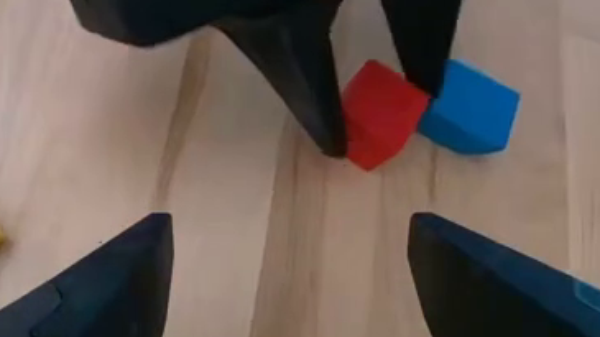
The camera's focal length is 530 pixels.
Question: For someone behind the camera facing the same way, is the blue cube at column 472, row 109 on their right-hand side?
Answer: yes

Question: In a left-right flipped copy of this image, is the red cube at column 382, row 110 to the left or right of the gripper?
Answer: left

